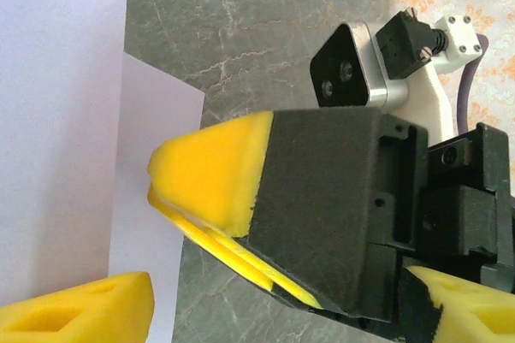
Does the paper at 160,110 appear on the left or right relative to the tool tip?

left

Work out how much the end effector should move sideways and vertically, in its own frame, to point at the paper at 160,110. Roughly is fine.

left: 2 inches; up: 1 inch

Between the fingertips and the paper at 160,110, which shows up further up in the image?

the paper at 160,110

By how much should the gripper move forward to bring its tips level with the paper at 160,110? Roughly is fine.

about 4 inches

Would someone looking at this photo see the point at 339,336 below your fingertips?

yes

